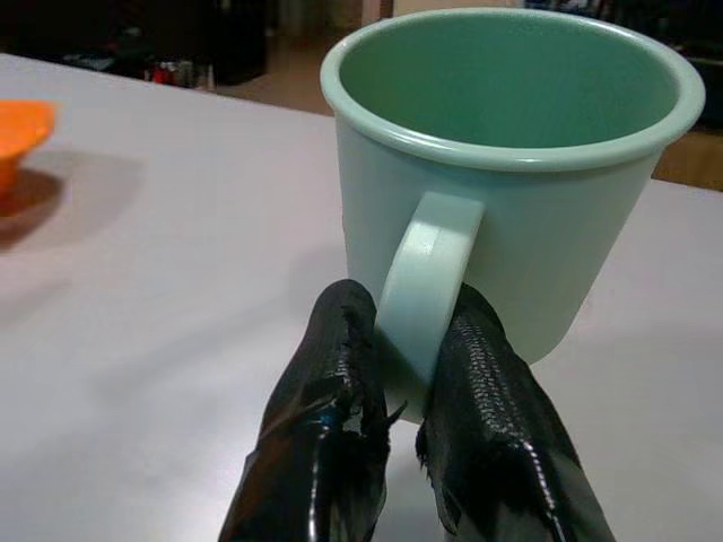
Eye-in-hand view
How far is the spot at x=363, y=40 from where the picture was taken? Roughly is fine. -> ~13 cm
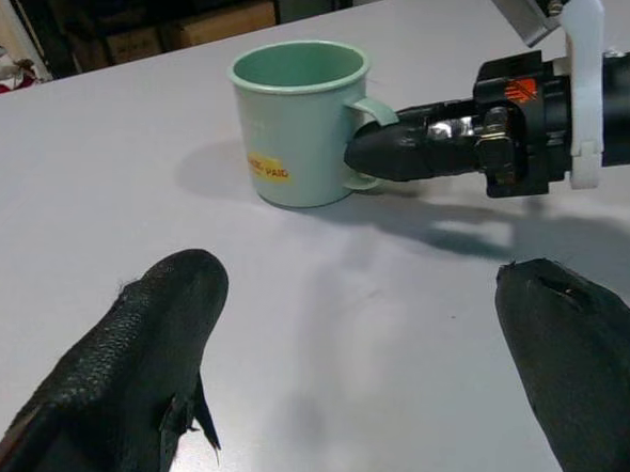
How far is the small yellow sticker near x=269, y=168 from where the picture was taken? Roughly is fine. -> ~27 cm
